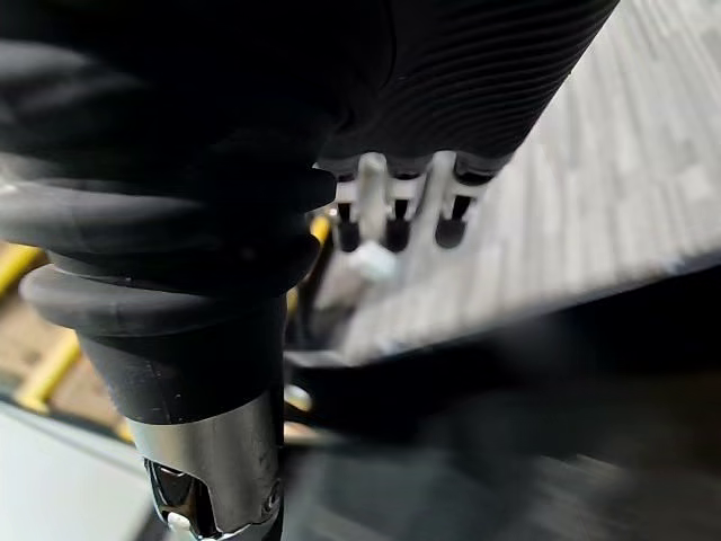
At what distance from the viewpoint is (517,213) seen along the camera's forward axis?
3.188ft

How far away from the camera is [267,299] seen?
0.059 meters

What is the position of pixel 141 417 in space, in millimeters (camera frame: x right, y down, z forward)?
(-39, 24, 62)

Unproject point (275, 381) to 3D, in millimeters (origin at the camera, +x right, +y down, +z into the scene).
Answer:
(-16, 20, 71)

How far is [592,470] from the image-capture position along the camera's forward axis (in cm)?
15.6

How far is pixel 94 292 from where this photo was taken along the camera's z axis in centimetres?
4.9

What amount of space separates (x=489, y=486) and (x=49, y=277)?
228 mm

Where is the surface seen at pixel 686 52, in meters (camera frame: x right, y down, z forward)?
(0.768, -0.542, 0.740)

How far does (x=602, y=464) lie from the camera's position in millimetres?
134

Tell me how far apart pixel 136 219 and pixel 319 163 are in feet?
0.157

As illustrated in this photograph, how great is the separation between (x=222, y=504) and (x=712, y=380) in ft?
0.680

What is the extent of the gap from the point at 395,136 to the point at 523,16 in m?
0.036

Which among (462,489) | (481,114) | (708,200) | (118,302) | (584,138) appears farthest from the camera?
(584,138)

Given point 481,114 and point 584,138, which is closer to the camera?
point 481,114

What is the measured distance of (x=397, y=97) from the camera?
0.065 metres

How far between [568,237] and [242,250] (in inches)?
35.60

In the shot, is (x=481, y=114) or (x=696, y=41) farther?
(x=696, y=41)

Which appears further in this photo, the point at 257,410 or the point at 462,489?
the point at 462,489

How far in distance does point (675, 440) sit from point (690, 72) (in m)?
0.982

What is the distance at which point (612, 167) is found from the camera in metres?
0.775

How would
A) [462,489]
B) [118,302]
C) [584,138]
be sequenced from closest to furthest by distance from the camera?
1. [118,302]
2. [462,489]
3. [584,138]

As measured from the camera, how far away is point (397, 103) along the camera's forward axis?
66mm

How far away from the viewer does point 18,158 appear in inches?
1.67
